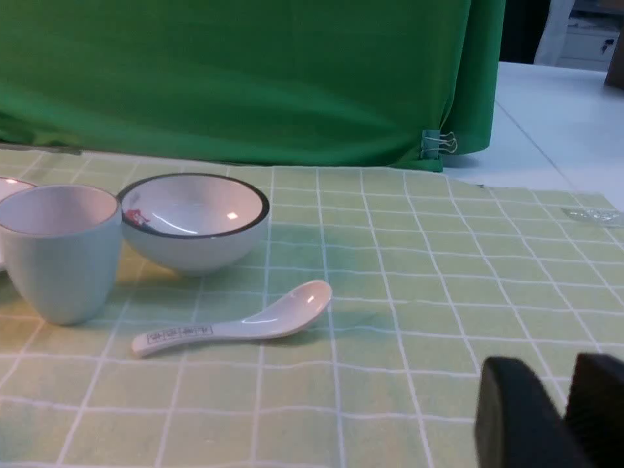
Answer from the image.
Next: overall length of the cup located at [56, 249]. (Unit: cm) 8.7 centimetres
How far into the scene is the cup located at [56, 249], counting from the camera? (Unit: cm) 32.4 centimetres
